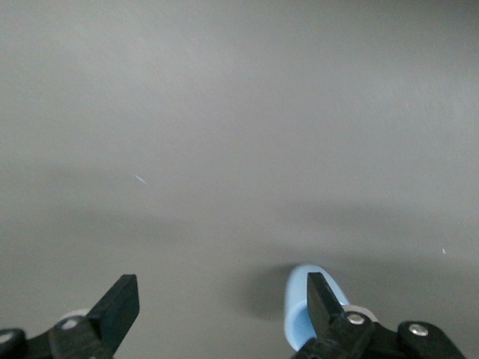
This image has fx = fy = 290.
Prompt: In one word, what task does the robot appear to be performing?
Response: Grasping

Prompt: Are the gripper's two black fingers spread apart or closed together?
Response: The two black fingers are spread apart.

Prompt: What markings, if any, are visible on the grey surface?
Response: The grey surface is mostly plain, with a couple of tiny white marks.

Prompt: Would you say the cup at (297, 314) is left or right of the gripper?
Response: The lateral correction needed for the cup at (297, 314) is to the right.

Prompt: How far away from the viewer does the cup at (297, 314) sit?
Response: The estimated depth of the cup at (297, 314) from the camera is 33.7 cm.

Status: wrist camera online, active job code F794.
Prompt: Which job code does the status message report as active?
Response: The active job code is F794.

